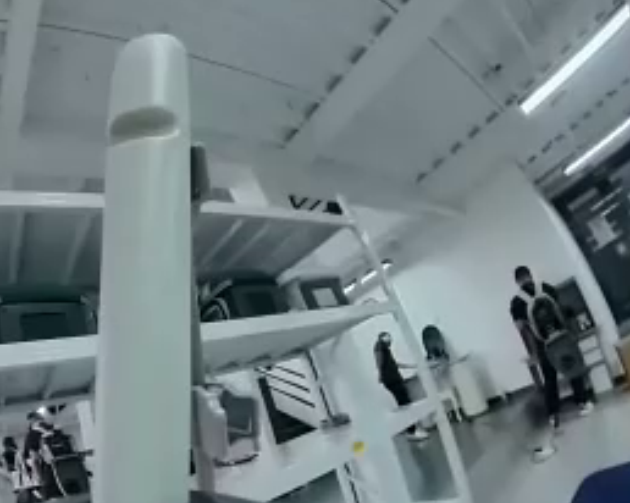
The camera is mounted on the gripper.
I'd like the distance from the camera to the surface at [440, 247]. Answer in metres.
Answer:
4.72 metres
I'd like the distance from the camera to the surface at [484, 416]. Answer in metres.
Answer:
3.97 metres
I'd like the distance from the camera to the surface at [406, 184]. Answer in metres.
Answer:
4.02 metres
I'd like the distance from the camera to the surface at [37, 137]. Answer in metres.
Answer:
1.36 metres
I'd like the distance from the camera to the surface at [365, 465]. Answer in metres.
Answer:
1.63 metres
I'd like the distance from the camera to the surface at [286, 103]. Answer in metres.
Answer:
2.37 metres
6.2 metres: is the surface at [426, 96] farther than that from the camera? Write 1 for yes and 0 for no.
Answer:
0
